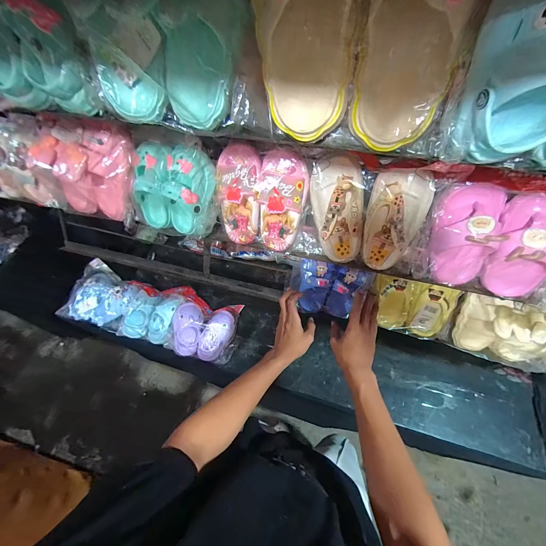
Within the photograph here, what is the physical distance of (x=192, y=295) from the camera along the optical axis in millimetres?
838

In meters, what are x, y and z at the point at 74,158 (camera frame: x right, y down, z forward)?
(-0.355, -0.204, 0.446)

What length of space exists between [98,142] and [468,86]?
54.8 centimetres

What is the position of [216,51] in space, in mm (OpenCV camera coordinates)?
(-57, -221, 250)

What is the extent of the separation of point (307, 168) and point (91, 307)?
0.87 m

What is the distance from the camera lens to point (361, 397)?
1.432ft

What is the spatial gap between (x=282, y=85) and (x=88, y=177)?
1.575 feet

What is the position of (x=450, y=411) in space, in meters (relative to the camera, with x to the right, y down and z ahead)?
(0.495, 0.387, 0.697)

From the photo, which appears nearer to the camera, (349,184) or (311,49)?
(311,49)

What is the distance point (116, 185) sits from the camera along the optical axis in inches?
19.65

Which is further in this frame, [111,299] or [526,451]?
[111,299]

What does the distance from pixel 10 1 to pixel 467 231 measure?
596 millimetres

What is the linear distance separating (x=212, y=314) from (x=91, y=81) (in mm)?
670

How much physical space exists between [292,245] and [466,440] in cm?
69.3

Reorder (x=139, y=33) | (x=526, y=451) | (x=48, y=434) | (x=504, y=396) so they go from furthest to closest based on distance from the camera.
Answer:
(x=48, y=434) → (x=504, y=396) → (x=526, y=451) → (x=139, y=33)

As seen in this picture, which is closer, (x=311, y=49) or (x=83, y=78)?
(x=311, y=49)

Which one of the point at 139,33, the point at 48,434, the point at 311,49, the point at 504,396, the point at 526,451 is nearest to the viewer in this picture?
the point at 311,49

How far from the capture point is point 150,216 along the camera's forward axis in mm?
528

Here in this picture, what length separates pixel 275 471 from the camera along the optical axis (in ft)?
1.23

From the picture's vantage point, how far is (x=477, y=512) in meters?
1.07

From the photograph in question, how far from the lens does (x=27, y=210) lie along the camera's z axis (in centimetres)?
115.7

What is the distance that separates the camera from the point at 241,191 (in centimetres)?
43.0

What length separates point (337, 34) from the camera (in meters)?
0.21
